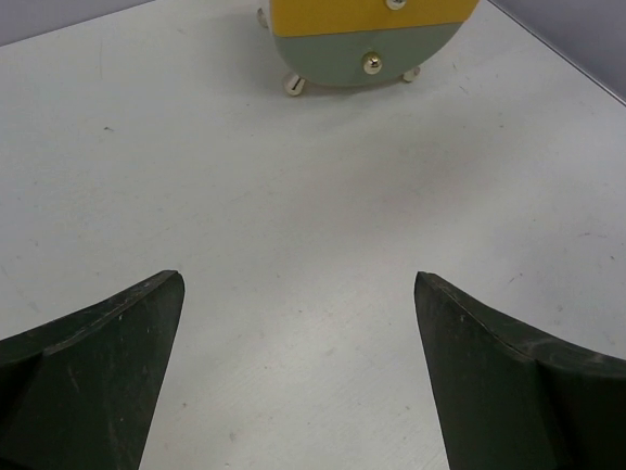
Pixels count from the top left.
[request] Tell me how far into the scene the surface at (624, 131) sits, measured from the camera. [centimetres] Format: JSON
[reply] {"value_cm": 55.5}
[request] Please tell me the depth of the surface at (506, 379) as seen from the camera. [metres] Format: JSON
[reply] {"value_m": 0.080}
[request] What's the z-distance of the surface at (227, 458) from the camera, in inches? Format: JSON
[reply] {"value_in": 12.5}
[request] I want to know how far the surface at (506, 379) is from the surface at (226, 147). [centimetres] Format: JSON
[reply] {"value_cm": 41.4}
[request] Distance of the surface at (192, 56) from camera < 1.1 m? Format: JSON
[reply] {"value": true}
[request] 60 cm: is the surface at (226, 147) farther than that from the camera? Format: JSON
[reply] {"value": false}
